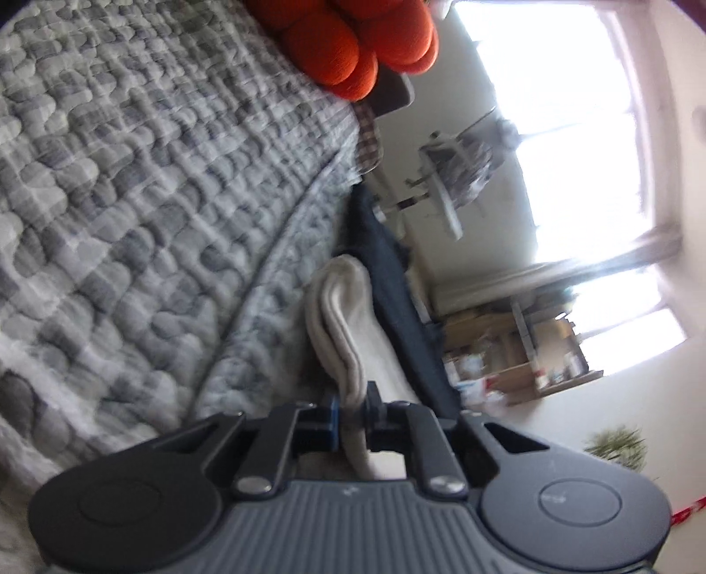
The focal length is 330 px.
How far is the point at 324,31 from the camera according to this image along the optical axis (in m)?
0.318

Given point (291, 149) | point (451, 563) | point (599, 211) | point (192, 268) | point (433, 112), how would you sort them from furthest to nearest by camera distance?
point (599, 211) → point (433, 112) → point (291, 149) → point (192, 268) → point (451, 563)

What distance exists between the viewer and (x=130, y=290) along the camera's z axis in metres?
0.115

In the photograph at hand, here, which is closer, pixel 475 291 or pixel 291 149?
pixel 291 149

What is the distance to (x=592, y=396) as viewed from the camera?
68.64 inches

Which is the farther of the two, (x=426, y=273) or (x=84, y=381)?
(x=426, y=273)

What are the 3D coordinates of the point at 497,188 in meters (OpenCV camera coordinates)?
(1.074, -0.901, 2.119)

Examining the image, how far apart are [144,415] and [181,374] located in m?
0.027

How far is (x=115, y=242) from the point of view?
112mm

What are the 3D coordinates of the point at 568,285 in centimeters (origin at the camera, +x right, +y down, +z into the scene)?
(187.5, -23.3, 238.4)

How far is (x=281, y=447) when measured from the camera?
7.5cm

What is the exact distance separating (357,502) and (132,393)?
9.4 cm

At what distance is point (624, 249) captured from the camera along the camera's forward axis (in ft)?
6.497

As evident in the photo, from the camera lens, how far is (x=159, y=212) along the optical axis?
5.43 inches

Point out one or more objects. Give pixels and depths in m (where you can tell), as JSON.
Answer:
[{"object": "grey quilted bed cover", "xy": [132, 212], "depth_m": 0.123}, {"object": "cream garment", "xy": [342, 318]}, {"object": "dark garment", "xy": [388, 282]}, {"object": "orange ball cushion", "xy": [353, 39], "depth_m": 0.355}]

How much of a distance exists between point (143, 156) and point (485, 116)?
74.88 inches

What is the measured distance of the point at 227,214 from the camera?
18.3cm

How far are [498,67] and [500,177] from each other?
81.5 centimetres
